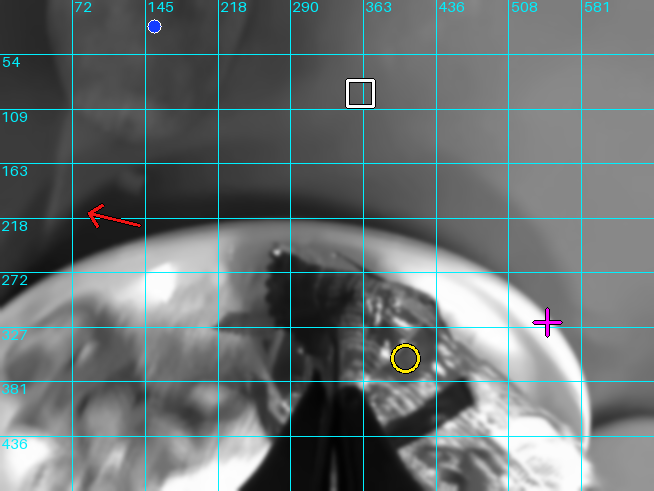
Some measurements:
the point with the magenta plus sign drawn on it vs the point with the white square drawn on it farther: the point with the magenta plus sign drawn on it
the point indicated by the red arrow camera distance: 10.7 centimeters
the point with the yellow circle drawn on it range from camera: 9.5 centimeters
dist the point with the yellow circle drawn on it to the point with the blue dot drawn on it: 7.7 centimeters
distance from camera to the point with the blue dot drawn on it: 6.8 centimeters
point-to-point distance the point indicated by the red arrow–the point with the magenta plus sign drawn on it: 12.8 centimeters
